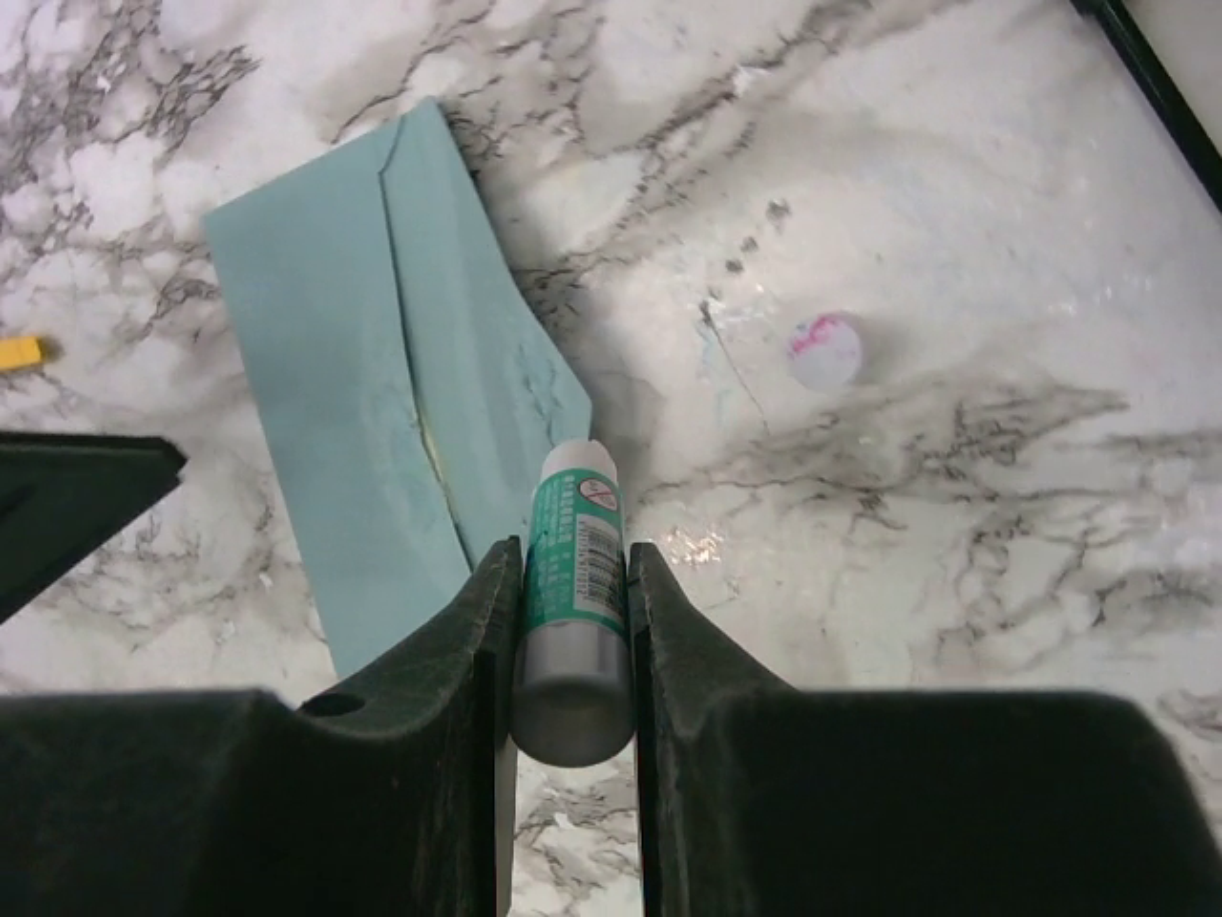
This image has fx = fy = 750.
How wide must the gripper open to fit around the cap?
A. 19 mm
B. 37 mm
A. 19 mm
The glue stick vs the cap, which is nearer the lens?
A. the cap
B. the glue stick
B. the glue stick
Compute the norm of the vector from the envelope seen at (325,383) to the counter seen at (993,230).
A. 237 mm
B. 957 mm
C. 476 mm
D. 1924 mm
A. 237 mm
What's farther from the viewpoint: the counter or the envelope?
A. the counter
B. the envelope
B. the envelope
